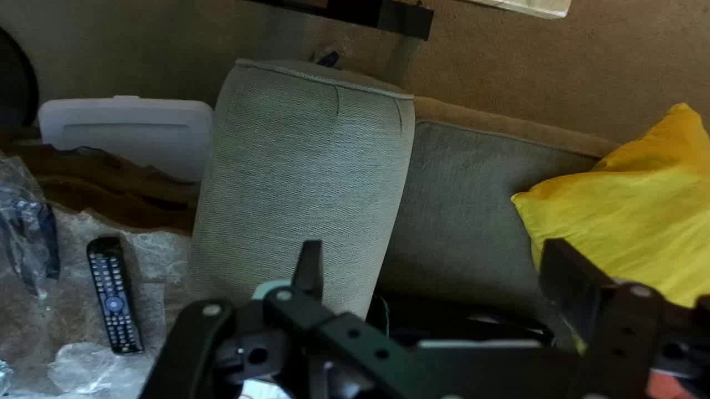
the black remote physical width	4.9 centimeters.
